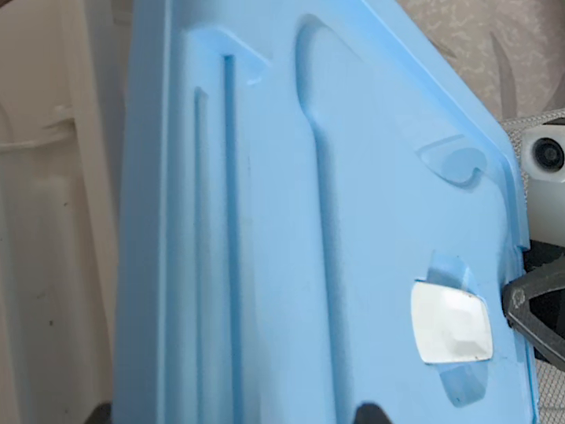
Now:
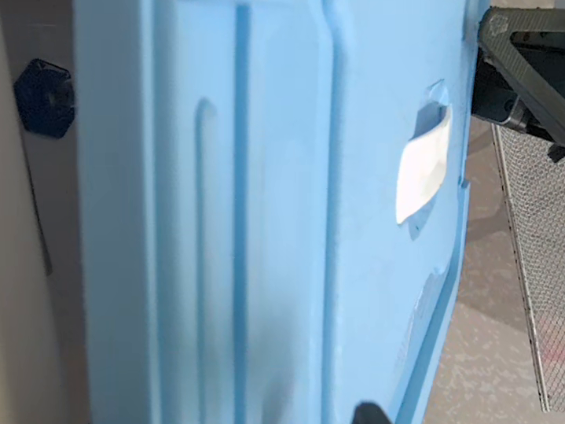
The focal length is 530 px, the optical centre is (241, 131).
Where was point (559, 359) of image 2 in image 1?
hidden
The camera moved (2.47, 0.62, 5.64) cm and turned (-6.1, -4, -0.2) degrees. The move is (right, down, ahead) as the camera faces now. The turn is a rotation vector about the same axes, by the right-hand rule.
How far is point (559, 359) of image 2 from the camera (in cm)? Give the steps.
Same point in image 1: hidden, so can't triangulate
Depth by eye: about 57.2 cm
